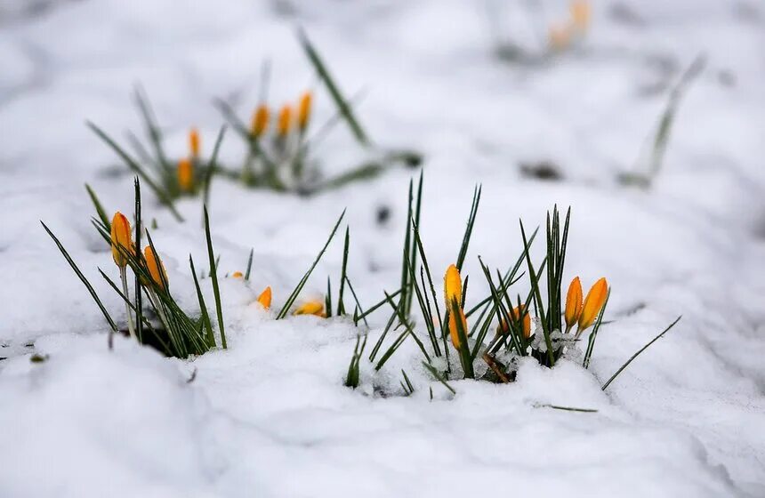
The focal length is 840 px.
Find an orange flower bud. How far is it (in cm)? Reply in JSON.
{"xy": [120, 238], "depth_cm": 43.8}
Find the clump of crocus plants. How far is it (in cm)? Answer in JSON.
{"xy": [495, 312], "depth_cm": 49.2}
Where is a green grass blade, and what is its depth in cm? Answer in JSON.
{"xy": [215, 280], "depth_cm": 46.1}
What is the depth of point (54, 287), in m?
0.525
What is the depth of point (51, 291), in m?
0.522
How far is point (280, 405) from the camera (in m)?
0.423
